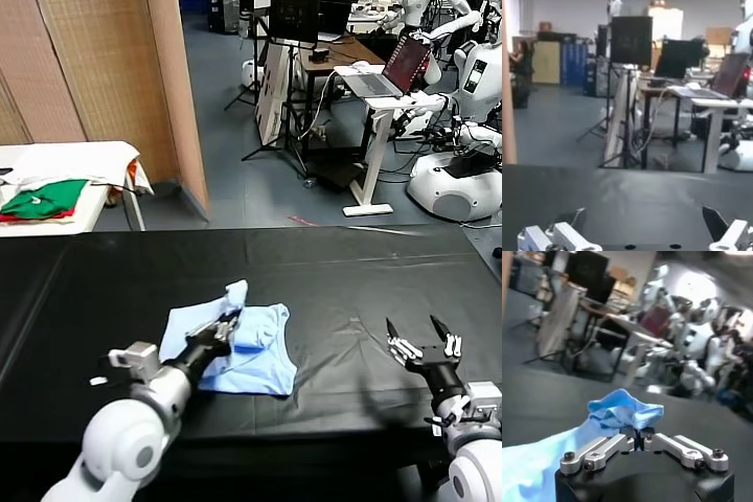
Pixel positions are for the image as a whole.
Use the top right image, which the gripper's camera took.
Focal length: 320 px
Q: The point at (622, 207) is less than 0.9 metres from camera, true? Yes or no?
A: yes
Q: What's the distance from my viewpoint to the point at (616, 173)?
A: 0.62 metres
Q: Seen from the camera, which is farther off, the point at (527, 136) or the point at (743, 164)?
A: the point at (527, 136)
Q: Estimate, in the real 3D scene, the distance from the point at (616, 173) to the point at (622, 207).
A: 0.13 metres
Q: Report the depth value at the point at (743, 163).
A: 2.71 metres
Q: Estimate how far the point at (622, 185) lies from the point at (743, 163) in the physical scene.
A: 2.39 metres
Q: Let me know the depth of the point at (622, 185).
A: 0.57 metres
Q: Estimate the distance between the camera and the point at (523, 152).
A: 3.10 metres
